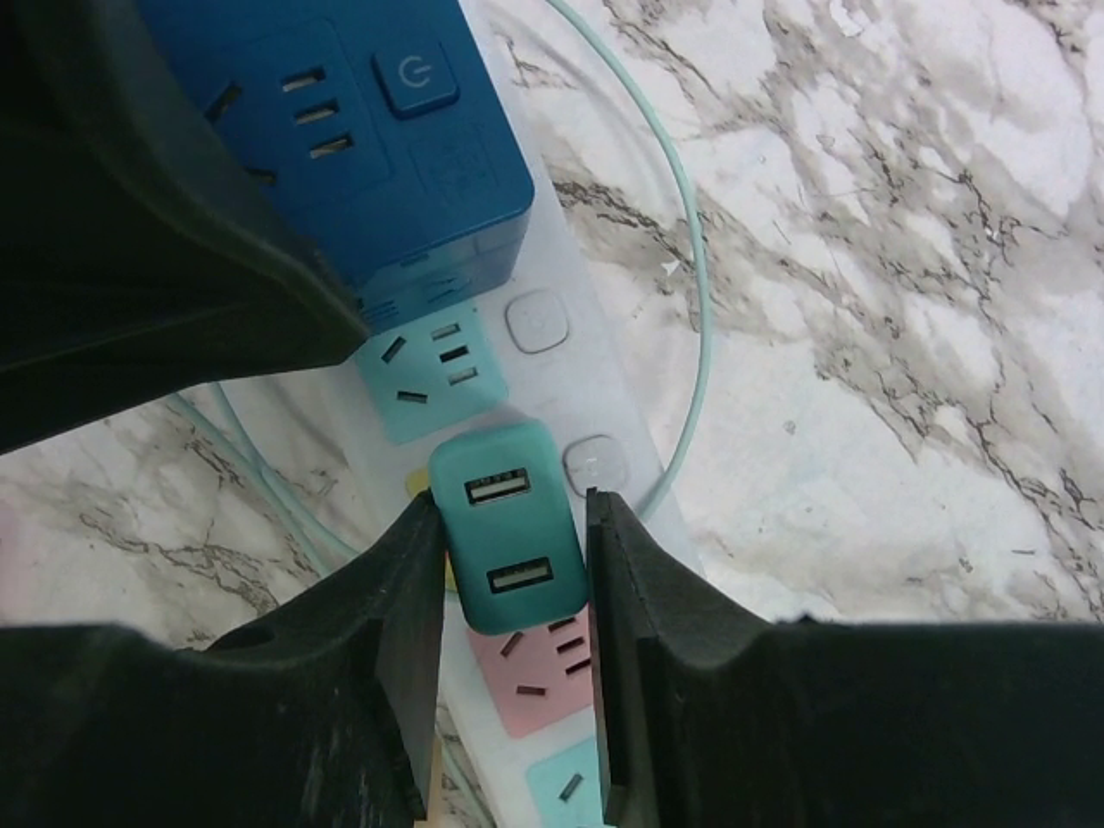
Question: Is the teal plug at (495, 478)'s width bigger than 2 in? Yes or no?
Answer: No

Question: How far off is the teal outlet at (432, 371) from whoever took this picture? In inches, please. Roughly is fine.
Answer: 7

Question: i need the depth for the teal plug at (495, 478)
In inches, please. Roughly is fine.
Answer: 5

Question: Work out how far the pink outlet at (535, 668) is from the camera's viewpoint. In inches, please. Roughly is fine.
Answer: 7

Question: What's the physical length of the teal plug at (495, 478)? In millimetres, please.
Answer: 39

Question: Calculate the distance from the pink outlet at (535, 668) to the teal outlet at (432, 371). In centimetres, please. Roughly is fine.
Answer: 8

